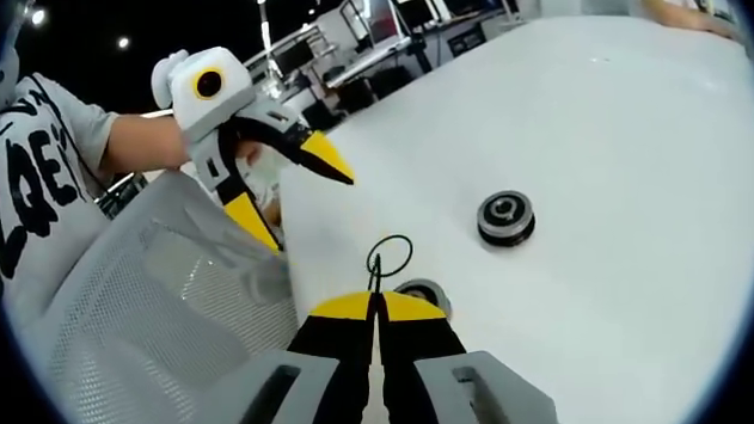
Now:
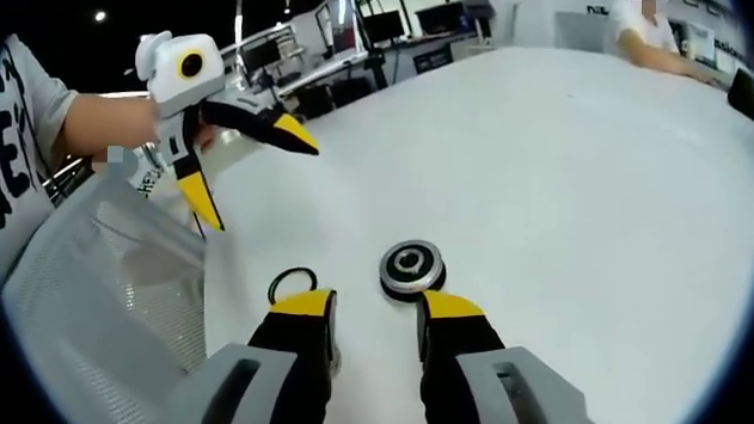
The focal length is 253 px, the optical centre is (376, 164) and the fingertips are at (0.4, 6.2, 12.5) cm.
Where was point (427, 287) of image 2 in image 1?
[520, 232]
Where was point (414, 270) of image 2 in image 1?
[508, 216]
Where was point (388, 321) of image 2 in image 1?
[489, 267]
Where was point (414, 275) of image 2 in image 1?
[508, 220]
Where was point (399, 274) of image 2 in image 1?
[496, 219]
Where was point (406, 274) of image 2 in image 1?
[502, 219]
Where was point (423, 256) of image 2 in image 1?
[516, 203]
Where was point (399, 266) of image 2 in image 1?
[496, 213]
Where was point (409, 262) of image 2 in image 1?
[504, 208]
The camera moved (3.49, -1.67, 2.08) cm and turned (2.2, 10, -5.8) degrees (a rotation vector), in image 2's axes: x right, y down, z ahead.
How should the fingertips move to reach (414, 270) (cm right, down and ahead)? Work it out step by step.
In image 1: (508, 216)
Lens distortion: large, but it has little effect on this depth
Corrected for the turn = (508, 216) rotated by (-2.2, -10, 5.8) degrees = (451, 232)
Shift in y = 232 − 270 = -38 px
Pixels from centre = 232 − 164 = 68 px
Depth = (focal length × move down − pixels from centre × move ahead) ÷ shift = (253 × (-1.67) − 68 × 2.08) ÷ (-38) = (-422.51 − 141.44) ÷ (-38) = -563.95 ÷ (-38) = 14.8 cm
Right of the camera ≈ 2.3 cm
Down from the camera ≈ 6.6 cm
From the fingertips = (right, down, depth) − fingertips = (2.3, 6.6, 14.8) − (0.4, 6.2, 12.5) = (1.9, 0.4, 2.3) cm
Between the fingers? no
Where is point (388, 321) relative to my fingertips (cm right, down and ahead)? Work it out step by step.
In image 1: (489, 267)
Lens distortion: too large to triangulate
Depth ≈ 13.7 cm
Right of the camera ≈ 0.8 cm
Down from the camera ≈ 9.9 cm
From the fingertips = (right, down, depth) − fingertips = (0.8, 9.9, 13.7) − (0.4, 6.2, 12.5) = (0.4, 3.7, 1.2) cm
Between the fingers? no
